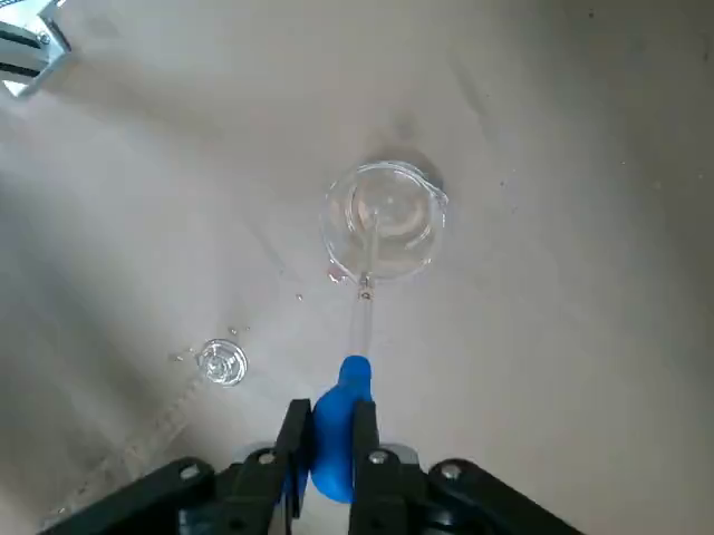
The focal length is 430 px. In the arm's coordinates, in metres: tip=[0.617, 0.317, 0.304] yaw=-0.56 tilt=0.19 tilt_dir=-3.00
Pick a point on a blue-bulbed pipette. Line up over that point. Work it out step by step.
Blue-bulbed pipette: at (333, 436)
Spot straight below the gripper: (334, 420)
Gap right in the picture ≈ 0.003 m
Gap up in the picture ≈ 0.005 m (measured in the arm's xy plane; from this camera angle, the point appears below the landing spot)
Picture right, in the arm's axes = (cos(yaw), sin(yaw)) = (cos(-0.56), sin(-0.56)) = (0.847, -0.531)
Picture up, in the arm's axes = (-sin(yaw), cos(yaw)) = (0.531, 0.847)
Move = gap right × picture right + gap up × picture up = 0.003 × (0.847, -0.531) + 0.005 × (0.531, 0.847) = (0.005, 0.003) m
New position = tip + move = (0.617, 0.317) + (0.005, 0.003) = (0.622, 0.320) m
Distance to move = √(0.005² + 0.003²) = 0.006 m
Already lined up (within 0.02 m)? 0.006 < 0.02, so yes
